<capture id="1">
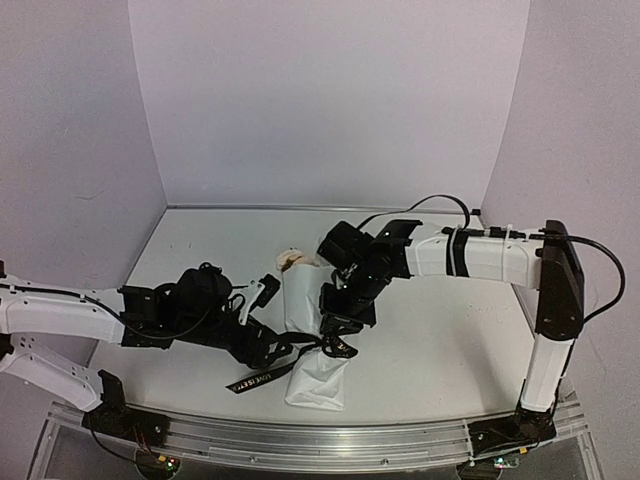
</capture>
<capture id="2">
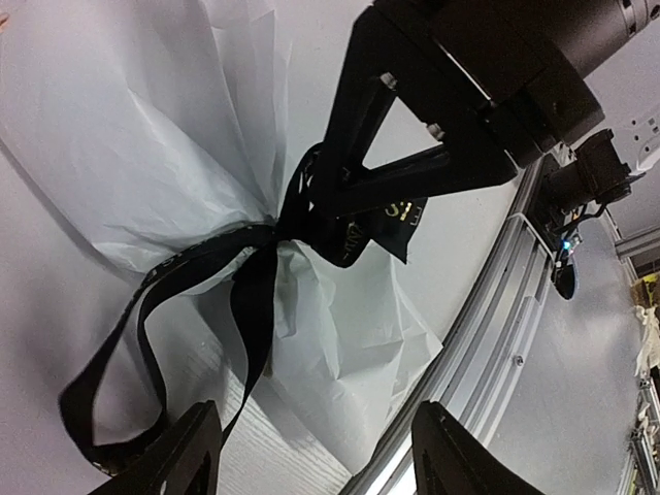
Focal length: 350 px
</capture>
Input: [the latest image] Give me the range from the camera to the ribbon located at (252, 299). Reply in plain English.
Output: Somewhere near 177 mm.
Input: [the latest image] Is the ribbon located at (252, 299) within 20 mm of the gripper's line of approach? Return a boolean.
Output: False
